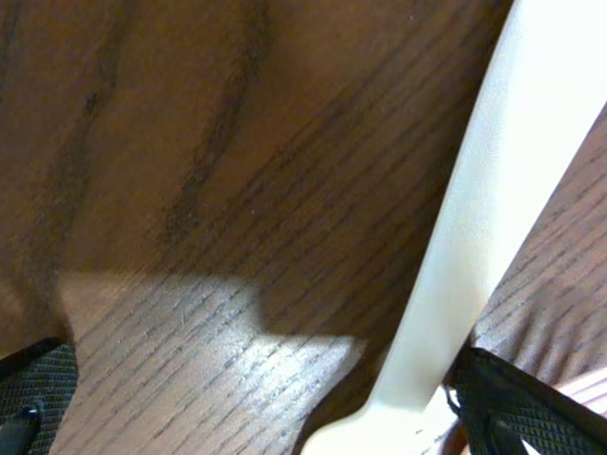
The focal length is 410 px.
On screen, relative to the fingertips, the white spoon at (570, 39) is higher.
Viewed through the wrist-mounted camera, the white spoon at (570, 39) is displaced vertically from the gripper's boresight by 71 millimetres up.
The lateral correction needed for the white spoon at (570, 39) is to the right.
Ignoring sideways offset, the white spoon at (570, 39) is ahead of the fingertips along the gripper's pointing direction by 7 millimetres.
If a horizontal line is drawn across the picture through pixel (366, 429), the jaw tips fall above it.
